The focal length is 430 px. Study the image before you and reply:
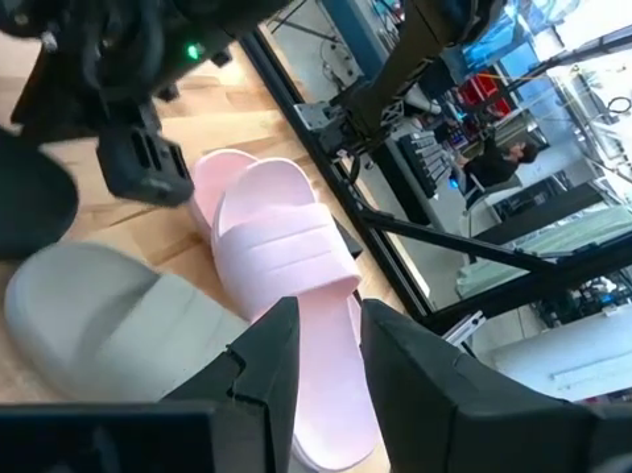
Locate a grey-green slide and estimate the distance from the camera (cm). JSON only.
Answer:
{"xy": [111, 316], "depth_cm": 26.2}

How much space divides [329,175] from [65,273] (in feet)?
1.802

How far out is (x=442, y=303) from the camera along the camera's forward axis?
32.78 inches

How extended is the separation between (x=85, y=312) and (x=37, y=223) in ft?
0.217

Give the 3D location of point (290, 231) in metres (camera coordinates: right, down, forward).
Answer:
(-0.020, -0.004, 0.335)

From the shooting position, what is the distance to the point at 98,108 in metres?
0.224

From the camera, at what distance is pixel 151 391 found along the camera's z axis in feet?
0.760

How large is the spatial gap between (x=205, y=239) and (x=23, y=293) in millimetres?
194

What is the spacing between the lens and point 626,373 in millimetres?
3323

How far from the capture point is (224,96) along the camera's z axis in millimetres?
575

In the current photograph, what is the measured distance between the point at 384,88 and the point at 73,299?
0.486 meters

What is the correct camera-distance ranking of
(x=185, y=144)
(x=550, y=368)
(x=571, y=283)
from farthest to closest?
(x=550, y=368) > (x=571, y=283) > (x=185, y=144)

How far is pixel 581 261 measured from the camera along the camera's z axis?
59.7cm

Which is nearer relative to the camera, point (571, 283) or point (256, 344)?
point (256, 344)

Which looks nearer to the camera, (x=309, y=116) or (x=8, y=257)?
(x=8, y=257)

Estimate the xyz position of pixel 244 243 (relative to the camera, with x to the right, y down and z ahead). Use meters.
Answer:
(-0.055, 0.005, 0.323)

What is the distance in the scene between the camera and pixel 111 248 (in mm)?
293

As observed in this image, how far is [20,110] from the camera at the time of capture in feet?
0.832
